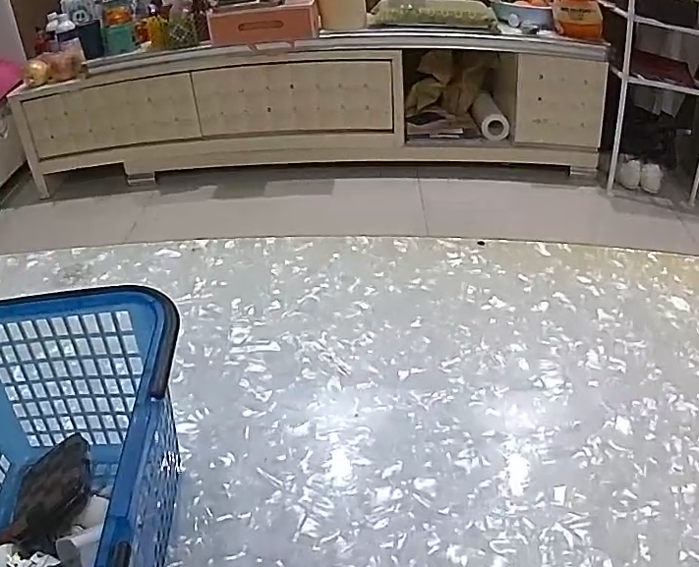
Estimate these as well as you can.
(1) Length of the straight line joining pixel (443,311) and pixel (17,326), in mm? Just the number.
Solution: 371
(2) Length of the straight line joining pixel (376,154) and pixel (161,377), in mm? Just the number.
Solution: 1586
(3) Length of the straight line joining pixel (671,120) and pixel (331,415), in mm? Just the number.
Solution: 1865
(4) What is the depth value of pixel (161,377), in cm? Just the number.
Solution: 31
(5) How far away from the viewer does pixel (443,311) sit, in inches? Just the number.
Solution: 22
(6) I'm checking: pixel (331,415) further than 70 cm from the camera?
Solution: No
